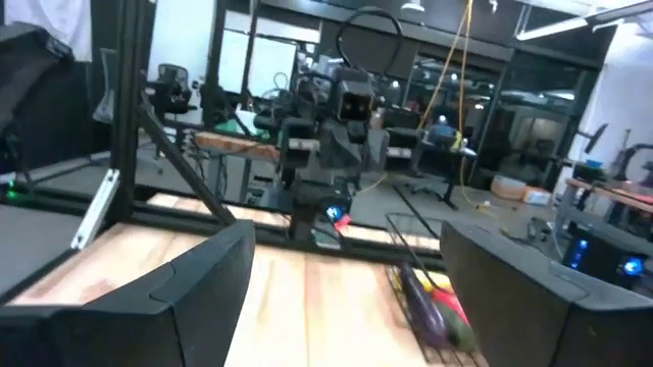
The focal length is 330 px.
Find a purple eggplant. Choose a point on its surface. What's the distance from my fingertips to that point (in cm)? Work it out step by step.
Where the fingertips would meet: pixel (355, 237), depth ≈ 10.9 cm
Purple eggplant: pixel (430, 322), depth ≈ 49.5 cm
Ahead = object depth - fingertip depth = 49.5 - 10.9 = 38.6 cm
Right of the fingertips ≈ 14.9 cm
Down from the fingertips ≈ 19.4 cm
Total distance = sqrt(ahead^2 + right^2 + down^2) = sqrt(38.6^2 + 14.9^2 + 19.4^2) = 45.7 cm
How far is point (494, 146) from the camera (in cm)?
500.1
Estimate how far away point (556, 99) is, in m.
4.824
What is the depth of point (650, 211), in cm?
260.5
